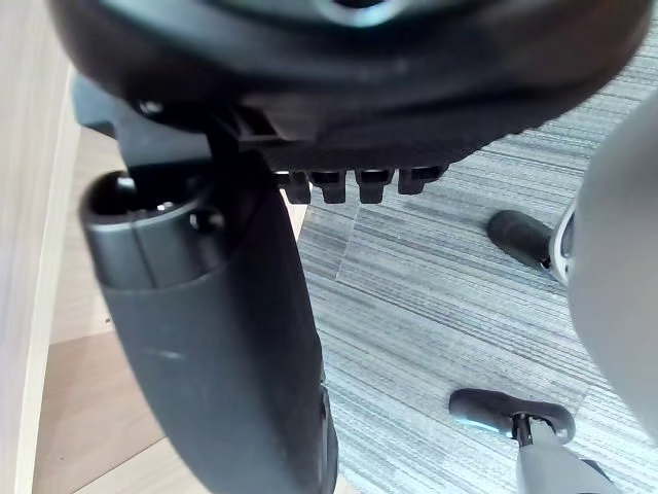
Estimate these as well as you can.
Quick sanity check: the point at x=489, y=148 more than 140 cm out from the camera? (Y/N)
N
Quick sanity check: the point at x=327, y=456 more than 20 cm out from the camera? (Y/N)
N
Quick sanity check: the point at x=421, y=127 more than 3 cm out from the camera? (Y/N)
Y
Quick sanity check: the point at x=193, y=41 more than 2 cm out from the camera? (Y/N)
Y
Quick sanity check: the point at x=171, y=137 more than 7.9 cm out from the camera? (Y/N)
N
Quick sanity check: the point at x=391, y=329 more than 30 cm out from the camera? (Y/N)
Y
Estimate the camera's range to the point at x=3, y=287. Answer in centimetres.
approximately 31.1 cm
